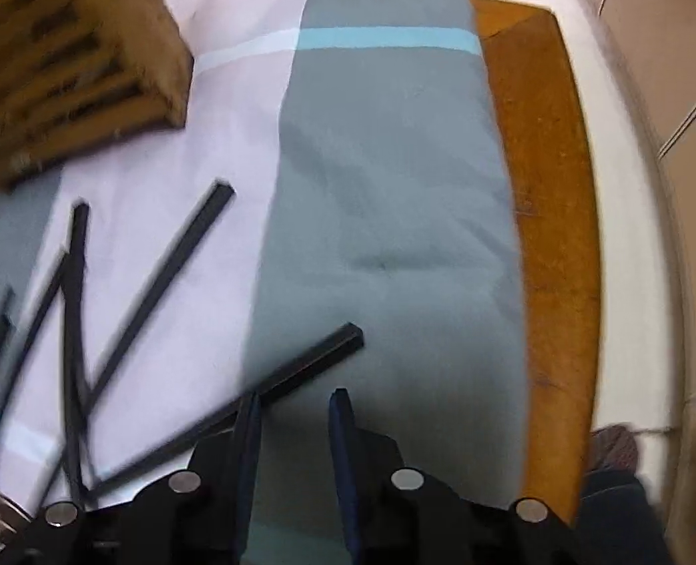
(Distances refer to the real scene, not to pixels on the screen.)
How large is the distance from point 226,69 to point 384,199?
111 millimetres

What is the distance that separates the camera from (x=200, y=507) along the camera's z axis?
70 mm

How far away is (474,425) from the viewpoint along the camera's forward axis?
0.12m

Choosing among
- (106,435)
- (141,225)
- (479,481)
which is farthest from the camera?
(141,225)

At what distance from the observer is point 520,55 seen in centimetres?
17.1

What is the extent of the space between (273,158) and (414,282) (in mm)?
74

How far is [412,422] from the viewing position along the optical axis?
0.12 m

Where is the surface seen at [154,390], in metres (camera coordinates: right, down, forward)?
(-0.071, 0.040, 0.136)

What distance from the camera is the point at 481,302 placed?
0.13 m

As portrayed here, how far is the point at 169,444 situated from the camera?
12.9 cm

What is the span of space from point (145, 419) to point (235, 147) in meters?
0.12

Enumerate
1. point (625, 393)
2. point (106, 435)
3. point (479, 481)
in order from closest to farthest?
point (479, 481) < point (106, 435) < point (625, 393)

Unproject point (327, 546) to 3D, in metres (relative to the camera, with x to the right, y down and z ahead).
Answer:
(-0.004, 0.083, 0.110)

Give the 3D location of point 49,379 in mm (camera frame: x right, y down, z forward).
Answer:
(-132, 43, 145)

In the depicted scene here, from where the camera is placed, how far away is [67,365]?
14.1 cm

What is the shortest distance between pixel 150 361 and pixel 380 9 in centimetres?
19.0

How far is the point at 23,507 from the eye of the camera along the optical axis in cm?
12.4

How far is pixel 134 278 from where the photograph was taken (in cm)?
15.2

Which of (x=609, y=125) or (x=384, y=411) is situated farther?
(x=609, y=125)

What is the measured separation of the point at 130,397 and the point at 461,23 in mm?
216

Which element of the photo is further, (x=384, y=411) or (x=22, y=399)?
(x=22, y=399)

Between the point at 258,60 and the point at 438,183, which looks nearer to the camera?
the point at 438,183

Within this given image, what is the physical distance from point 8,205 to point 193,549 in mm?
238
